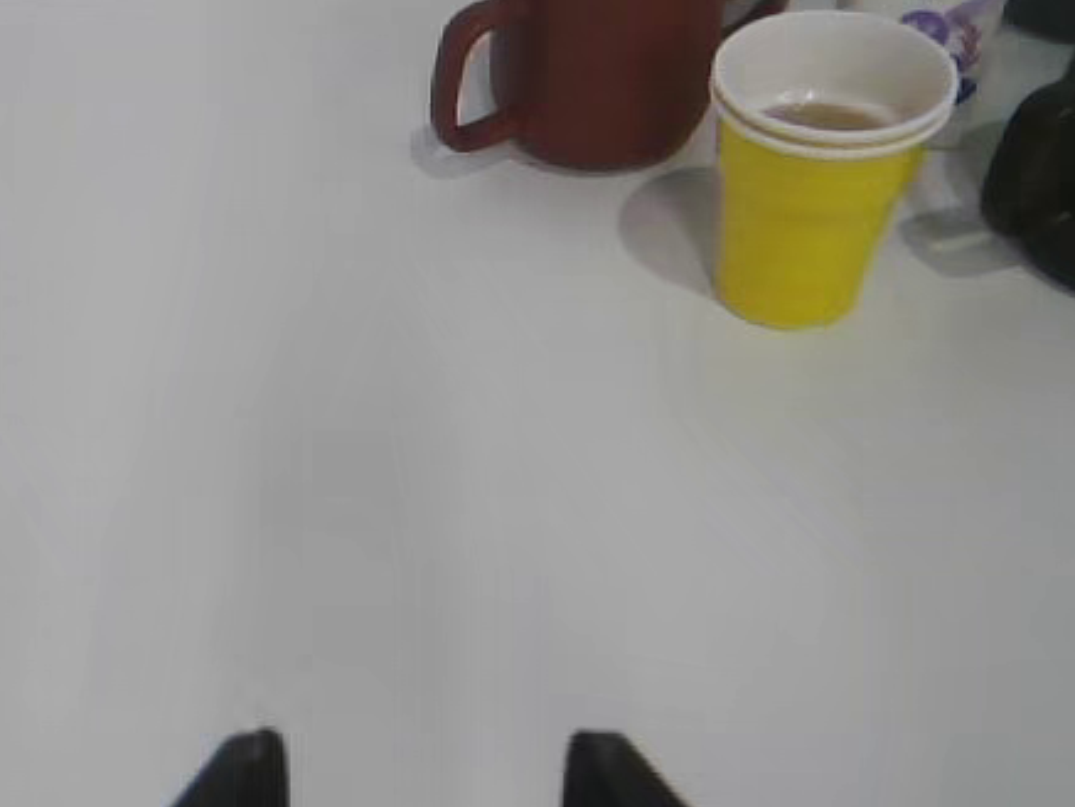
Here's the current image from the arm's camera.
How long is the cup seen at (x=830, y=99) physically?
0.096 metres

